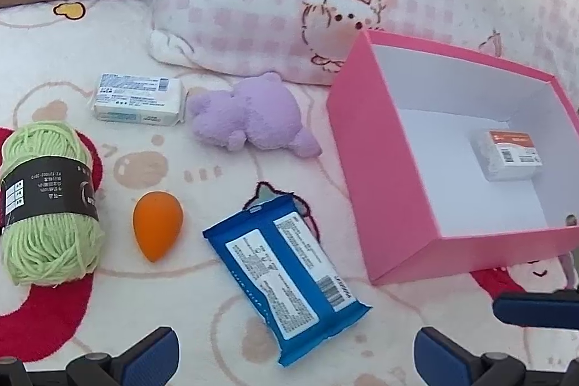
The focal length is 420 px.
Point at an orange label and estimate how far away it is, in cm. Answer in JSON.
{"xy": [507, 155], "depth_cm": 43.8}
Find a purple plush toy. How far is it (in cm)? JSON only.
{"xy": [255, 119], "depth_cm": 35.8}
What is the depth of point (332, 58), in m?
0.419
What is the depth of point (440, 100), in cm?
45.3
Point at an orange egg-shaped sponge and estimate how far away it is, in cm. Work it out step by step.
Pixel: (157, 225)
Edge pixels: (158, 191), (158, 261)
Size in the image = 261 - 191 = 70 px
Actual size ≈ 5.4 cm
Distance from the camera = focal length · actual size / size in the image = 420 · 5.4 / 70 = 32.4 cm
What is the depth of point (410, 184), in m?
0.290
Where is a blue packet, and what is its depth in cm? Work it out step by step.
Pixel: (286, 266)
Edge pixels: (244, 207), (327, 339)
Size in the image = √((327 - 244)² + (339 - 207)²) = 156 px
Actual size ≈ 12.8 cm
Distance from the camera = focal length · actual size / size in the image = 420 · 12.8 / 156 = 34.5 cm
